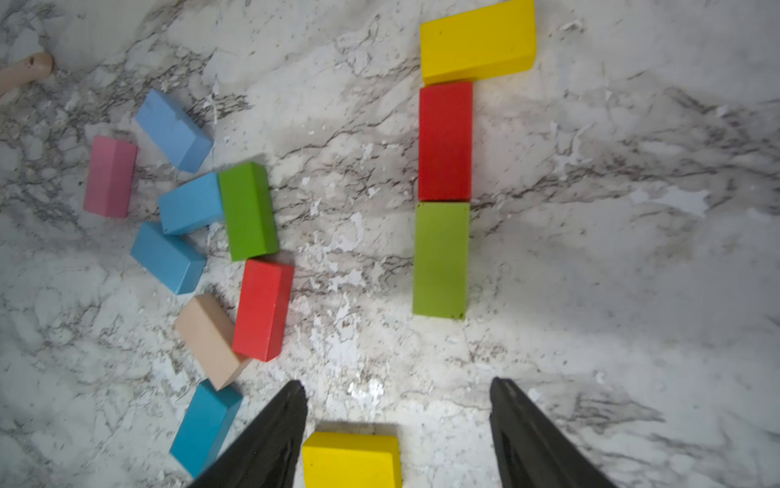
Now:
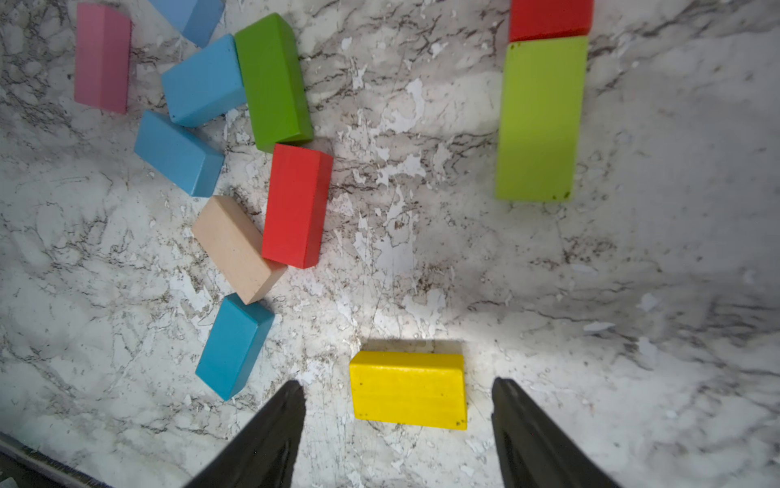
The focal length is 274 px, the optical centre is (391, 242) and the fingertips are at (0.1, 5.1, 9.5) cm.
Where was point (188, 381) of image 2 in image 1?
[162, 456]
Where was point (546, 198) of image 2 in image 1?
[447, 316]
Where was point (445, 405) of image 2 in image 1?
[380, 484]
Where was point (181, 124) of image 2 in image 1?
[172, 234]
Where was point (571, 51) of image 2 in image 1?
[458, 212]
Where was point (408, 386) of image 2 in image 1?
[350, 467]
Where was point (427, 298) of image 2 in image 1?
[368, 386]
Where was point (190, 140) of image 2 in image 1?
[178, 249]
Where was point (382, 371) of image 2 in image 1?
[329, 452]
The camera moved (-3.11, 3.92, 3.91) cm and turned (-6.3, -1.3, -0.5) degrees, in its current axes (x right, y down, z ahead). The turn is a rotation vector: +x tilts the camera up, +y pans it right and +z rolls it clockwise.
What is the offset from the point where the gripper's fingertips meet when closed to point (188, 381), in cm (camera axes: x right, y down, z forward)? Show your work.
Match in image 1: (162, 456)
Lens distortion: small, but non-square pixels can throw off triangulation
Depth ≈ 20.5 cm
Right of the camera ≈ -15.3 cm
Down from the camera ≈ 9.7 cm
From the fingertips = (right, down, depth) − fingertips = (-15.3, 9.7, 20.5) − (0.1, 5.1, 9.5) = (-15.4, 4.6, 11.0) cm
Between the fingers? no
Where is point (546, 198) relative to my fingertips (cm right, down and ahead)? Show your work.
Match in image 1: (447, 316)
Lens distortion: small
With the camera's turn undone = (447, 316) rotated by (6.3, 1.3, 0.5) degrees = (452, 285)
Parallax in x = 452 − 546 = -94 px
Pixels from centre = 452 − 391 = 61 px
Depth = (focal length × move right − pixels from centre × move ahead) ÷ parallax = (274 × (-3.11) − 61 × 3.91) ÷ (-94) = (-852.14 − 238.51) ÷ (-94) = -1090.65 ÷ (-94) = 11.6 cm
Right of the camera ≈ 6.5 cm
Down from the camera ≈ -1.7 cm
From the fingertips = (right, down, depth) − fingertips = (6.5, -1.7, 11.6) − (0.1, 5.1, 9.5) = (6.4, -6.8, 2.1) cm
Between the fingers? no
